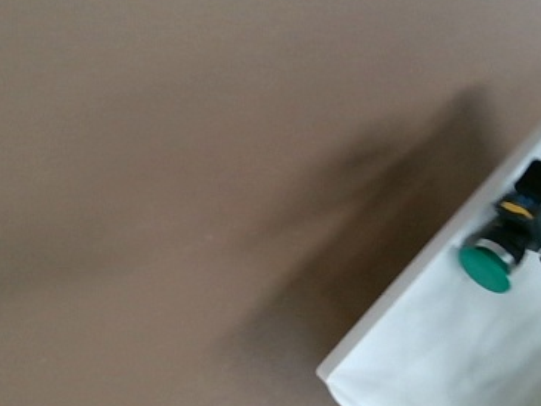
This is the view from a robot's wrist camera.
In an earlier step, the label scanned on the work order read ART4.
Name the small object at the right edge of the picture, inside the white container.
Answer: a push button switch
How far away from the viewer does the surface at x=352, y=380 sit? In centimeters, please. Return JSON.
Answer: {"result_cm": 35.1}
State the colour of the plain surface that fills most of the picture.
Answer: brown
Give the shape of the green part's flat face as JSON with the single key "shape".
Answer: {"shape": "round"}
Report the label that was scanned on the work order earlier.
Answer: ART4
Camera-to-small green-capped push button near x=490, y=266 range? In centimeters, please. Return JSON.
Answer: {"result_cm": 34.1}
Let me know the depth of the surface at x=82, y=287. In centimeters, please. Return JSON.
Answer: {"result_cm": 32.9}
